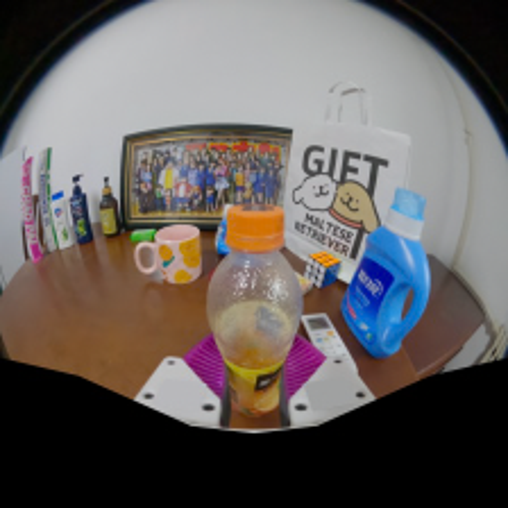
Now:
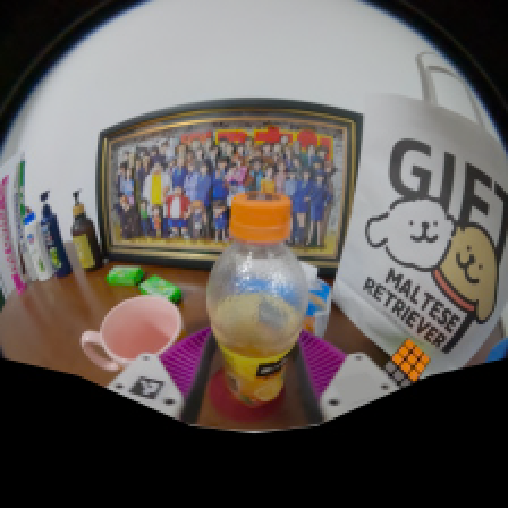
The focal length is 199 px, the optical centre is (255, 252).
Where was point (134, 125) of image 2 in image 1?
[151, 135]
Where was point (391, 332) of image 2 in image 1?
[313, 250]
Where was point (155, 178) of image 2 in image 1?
[168, 171]
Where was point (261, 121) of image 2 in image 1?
[237, 137]
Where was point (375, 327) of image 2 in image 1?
[304, 251]
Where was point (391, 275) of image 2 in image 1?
[307, 217]
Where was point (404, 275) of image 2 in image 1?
[314, 215]
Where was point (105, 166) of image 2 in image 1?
[128, 161]
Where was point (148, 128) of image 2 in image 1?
[162, 138]
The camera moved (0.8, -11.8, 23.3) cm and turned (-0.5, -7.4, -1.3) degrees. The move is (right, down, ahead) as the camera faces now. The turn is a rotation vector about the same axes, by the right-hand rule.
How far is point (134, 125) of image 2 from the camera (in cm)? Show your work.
Match in image 1: (151, 135)
Lens distortion: too large to triangulate
Estimated depth: about 30.8 cm
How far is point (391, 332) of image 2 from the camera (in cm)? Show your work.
Match in image 1: (313, 250)
Lens distortion: too large to triangulate
Estimated depth: about 21.6 cm
